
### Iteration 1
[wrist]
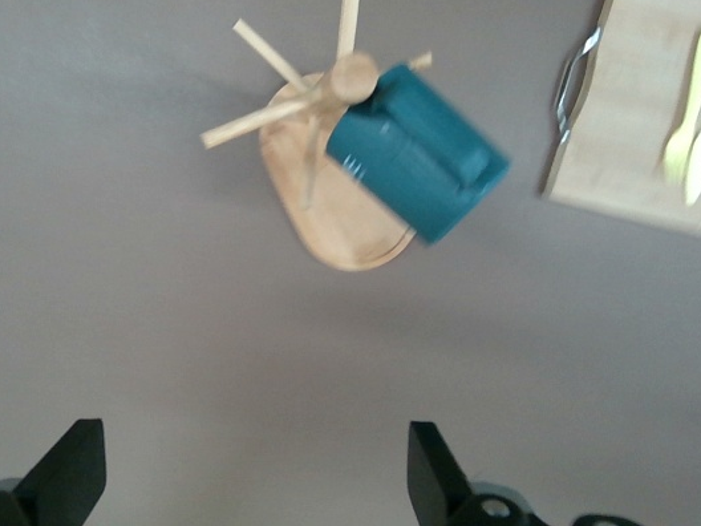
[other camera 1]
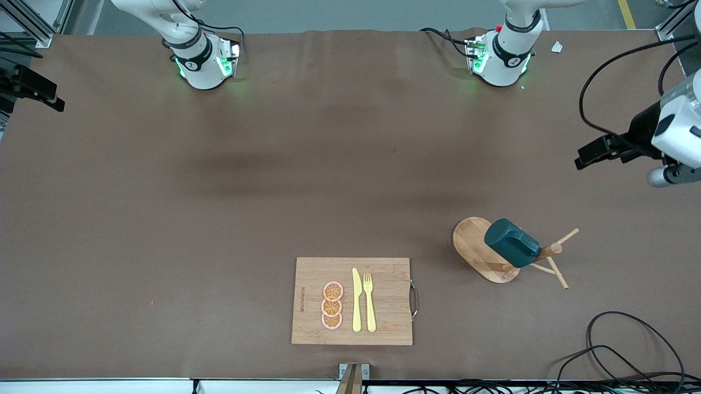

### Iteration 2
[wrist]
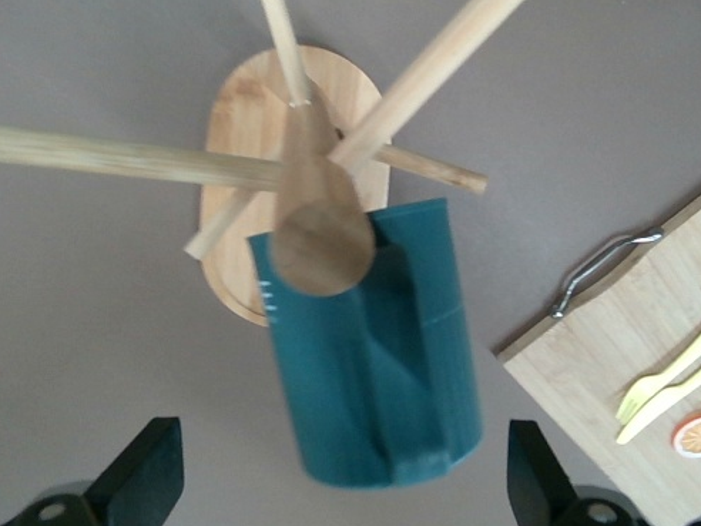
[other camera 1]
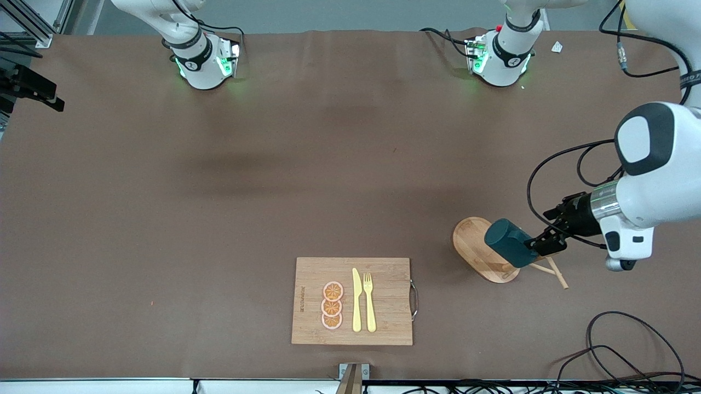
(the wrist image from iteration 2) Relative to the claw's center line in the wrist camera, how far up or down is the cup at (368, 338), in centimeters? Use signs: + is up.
3.3
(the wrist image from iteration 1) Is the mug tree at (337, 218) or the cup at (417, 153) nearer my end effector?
cup
